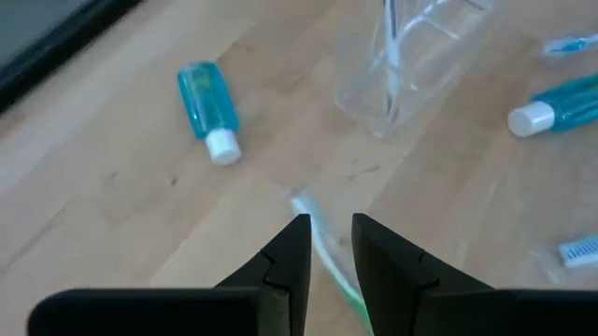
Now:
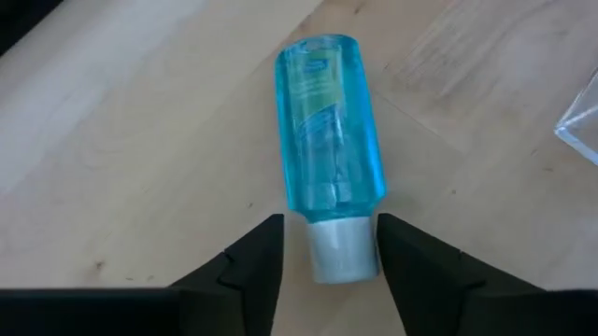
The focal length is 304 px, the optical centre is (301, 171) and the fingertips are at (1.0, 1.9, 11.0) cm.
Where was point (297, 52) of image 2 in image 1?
[188, 70]
